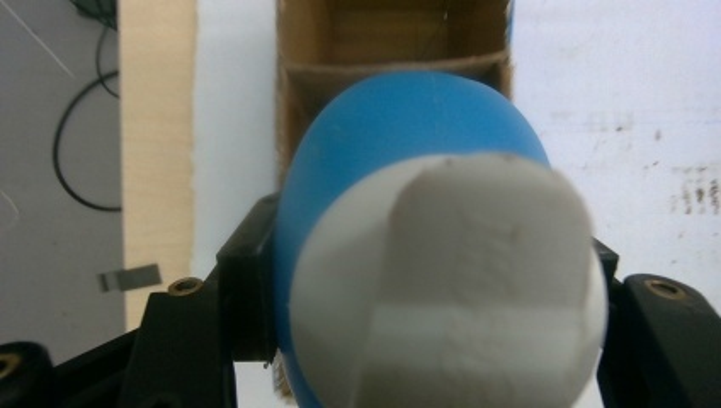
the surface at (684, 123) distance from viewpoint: 0.304 m.
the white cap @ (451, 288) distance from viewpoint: 0.056 m.
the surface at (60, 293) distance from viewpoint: 1.071 m.
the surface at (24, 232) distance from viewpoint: 1.063 m.
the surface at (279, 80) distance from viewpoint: 0.158 m.
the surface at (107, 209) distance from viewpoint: 1.045 m.
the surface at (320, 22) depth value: 0.254 m.
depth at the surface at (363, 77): 0.161 m.
